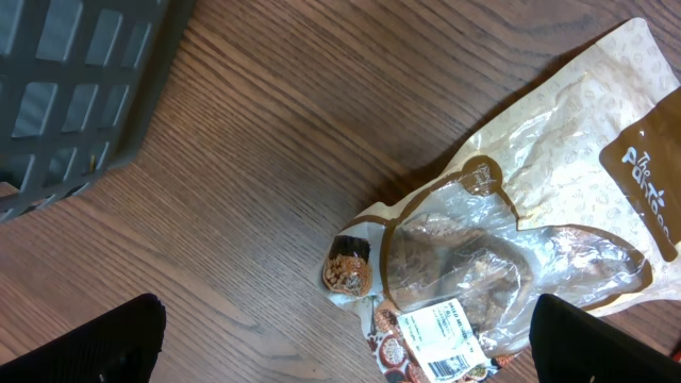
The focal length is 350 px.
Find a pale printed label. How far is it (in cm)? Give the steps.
Location: (443, 344)
Endpoints: (415, 354), (471, 326)
Size in the image = sqrt((471 - 415)^2 + (354 - 326)^2) = 63 px
Real size ≈ 3.9 cm
Depth = focal length * real size / size in the image = 350 * 3.9 / 63 = 21.7 cm
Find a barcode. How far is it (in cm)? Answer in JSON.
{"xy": [443, 367], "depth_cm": 20.9}
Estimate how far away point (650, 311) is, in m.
0.21
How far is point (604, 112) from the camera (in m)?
0.17
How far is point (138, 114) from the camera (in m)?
0.23
